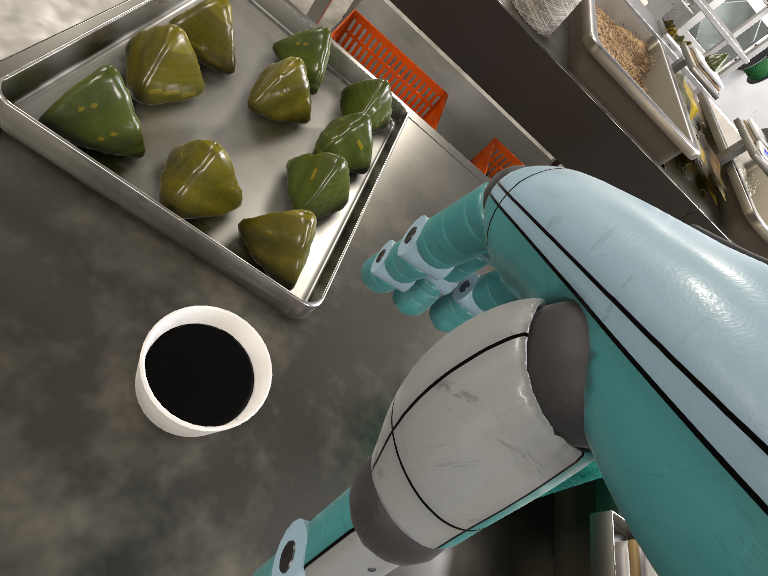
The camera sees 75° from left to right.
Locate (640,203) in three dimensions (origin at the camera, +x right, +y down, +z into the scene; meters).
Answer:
(0.052, -0.017, 0.101)

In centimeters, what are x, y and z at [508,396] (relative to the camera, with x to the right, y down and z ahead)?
(2.1, 1.8, 8.6)

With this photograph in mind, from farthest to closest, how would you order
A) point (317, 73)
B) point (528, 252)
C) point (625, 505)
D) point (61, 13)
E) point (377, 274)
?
point (61, 13) > point (317, 73) > point (377, 274) > point (528, 252) > point (625, 505)

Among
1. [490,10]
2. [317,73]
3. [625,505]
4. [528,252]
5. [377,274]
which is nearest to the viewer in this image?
[625,505]

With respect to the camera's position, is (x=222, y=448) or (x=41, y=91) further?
(x=41, y=91)

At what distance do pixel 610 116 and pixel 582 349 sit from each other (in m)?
1.63

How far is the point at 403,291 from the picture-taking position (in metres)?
0.22

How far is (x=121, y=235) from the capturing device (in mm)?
413

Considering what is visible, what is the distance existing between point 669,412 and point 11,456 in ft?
1.20

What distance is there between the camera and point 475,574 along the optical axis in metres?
0.46

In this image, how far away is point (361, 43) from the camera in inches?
73.79

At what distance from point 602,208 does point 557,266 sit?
0.02 m

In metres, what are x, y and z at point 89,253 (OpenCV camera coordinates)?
(-0.228, -0.027, 0.390)

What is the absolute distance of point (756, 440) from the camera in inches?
2.17

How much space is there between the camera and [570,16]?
1776 millimetres

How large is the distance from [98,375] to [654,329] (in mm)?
375

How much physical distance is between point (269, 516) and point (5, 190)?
1.028ft

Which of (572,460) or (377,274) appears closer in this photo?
(572,460)

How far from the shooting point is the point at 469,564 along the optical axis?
46.5cm

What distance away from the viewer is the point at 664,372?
0.218 feet

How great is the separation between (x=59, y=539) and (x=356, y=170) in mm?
461

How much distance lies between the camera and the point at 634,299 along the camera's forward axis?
0.08 m

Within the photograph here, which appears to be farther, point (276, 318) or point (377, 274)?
point (276, 318)
